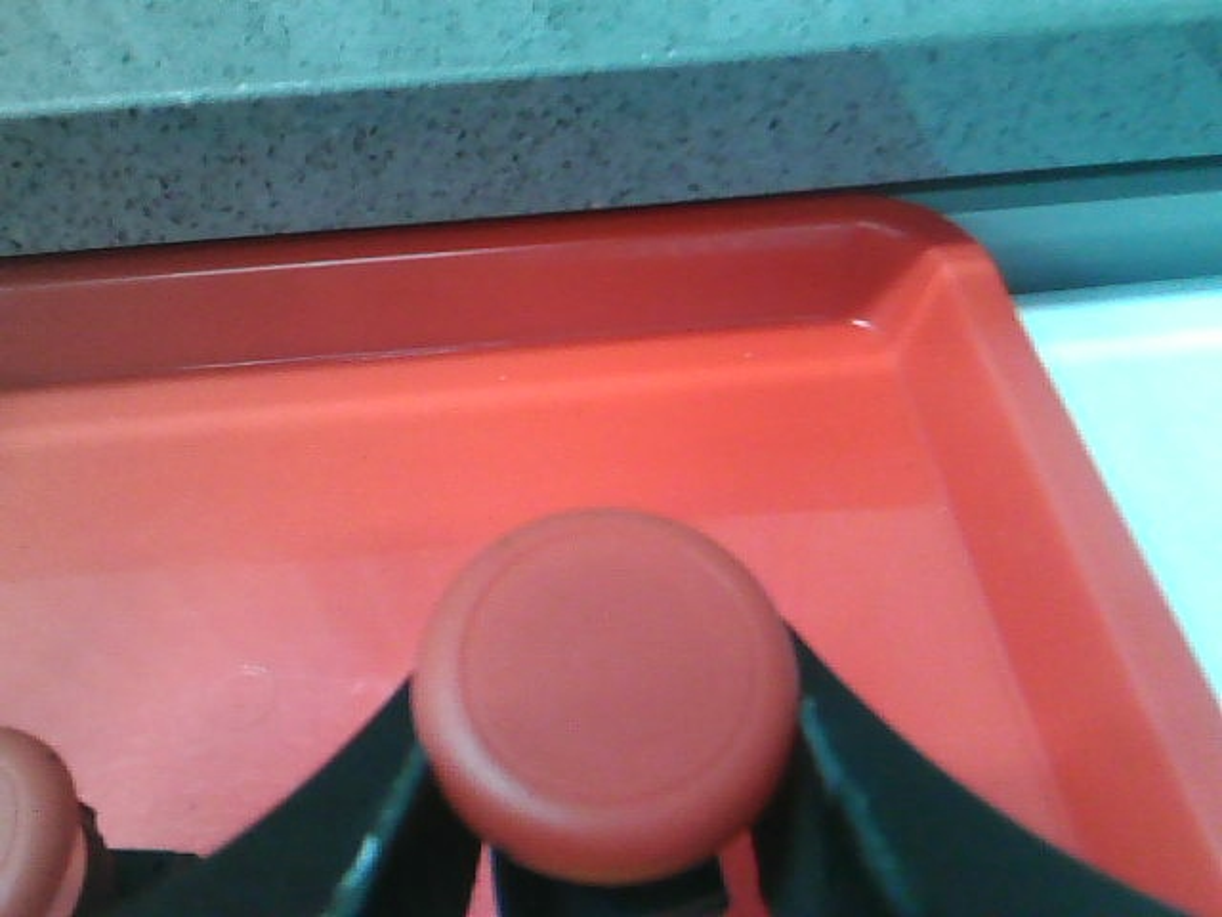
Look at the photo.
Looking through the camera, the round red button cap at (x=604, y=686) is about three inches away.
